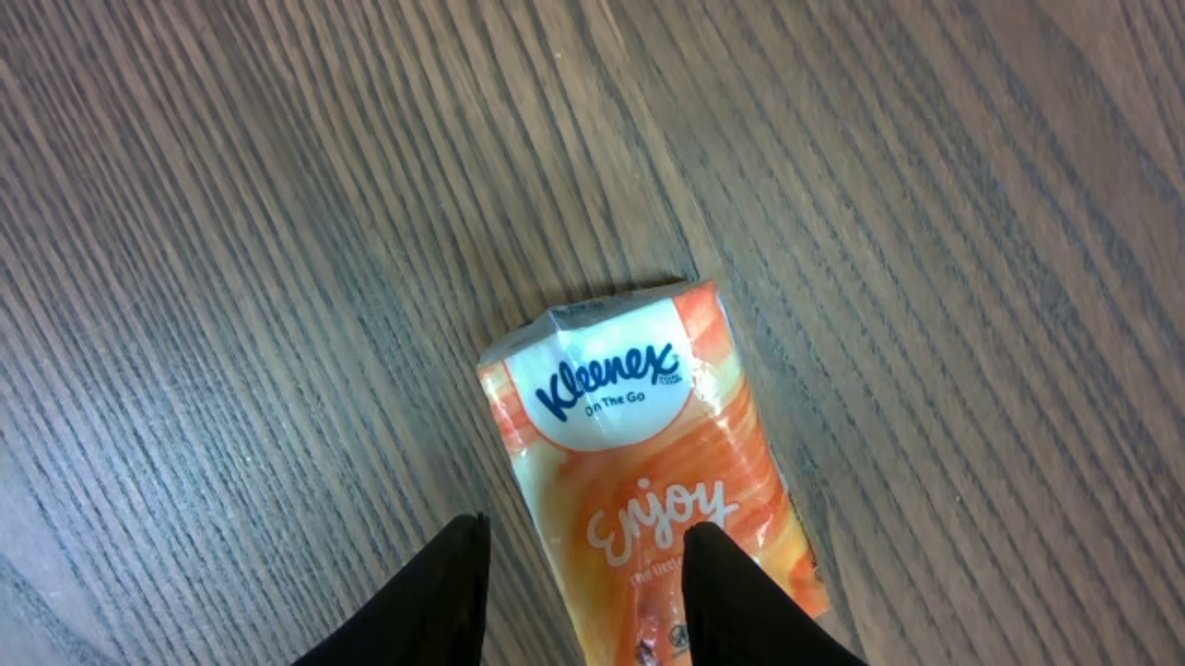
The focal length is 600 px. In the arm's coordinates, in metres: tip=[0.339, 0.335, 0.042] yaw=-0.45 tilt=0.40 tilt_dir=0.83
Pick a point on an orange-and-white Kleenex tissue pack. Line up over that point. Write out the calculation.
Orange-and-white Kleenex tissue pack: pixel (615, 385)
Going straight down, the gripper lands at: (574, 506)
Gap right in the picture ≈ 0.007 m
Gap up in the picture ≈ 0.024 m
Picture right, in the arm's axes = (cos(yaw), sin(yaw)) = (cos(-0.45), sin(-0.45)) = (0.900, -0.435)
Picture up, in the arm's axes = (-sin(yaw), cos(yaw)) = (0.435, 0.900)
Move = gap right × picture right + gap up × picture up = 0.007 × (0.900, -0.435) + 0.024 × (0.435, 0.900) = (0.017, 0.019) m
New position = tip + move = (0.339, 0.335) + (0.017, 0.019) = (0.356, 0.354) m
Distance to move = √(0.017² + 0.019²) = 0.025 m
Already lined up (within 0.02 m)? 0.025 ≥ 0.02, so no
